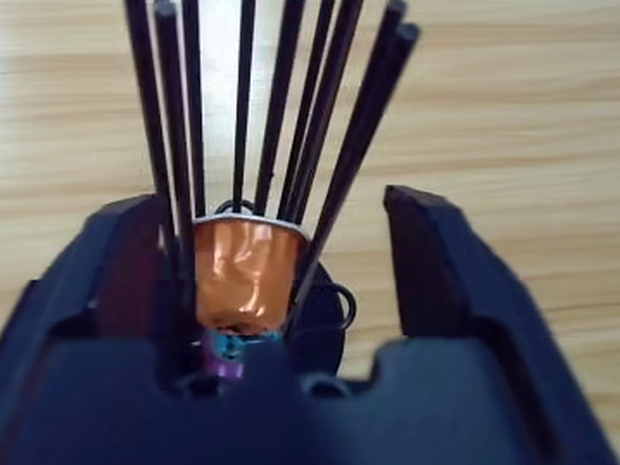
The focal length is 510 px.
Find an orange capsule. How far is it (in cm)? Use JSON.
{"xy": [249, 273], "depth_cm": 11.7}
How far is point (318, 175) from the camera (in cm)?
31.2
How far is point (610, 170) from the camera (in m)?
0.342
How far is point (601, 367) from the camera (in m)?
0.269
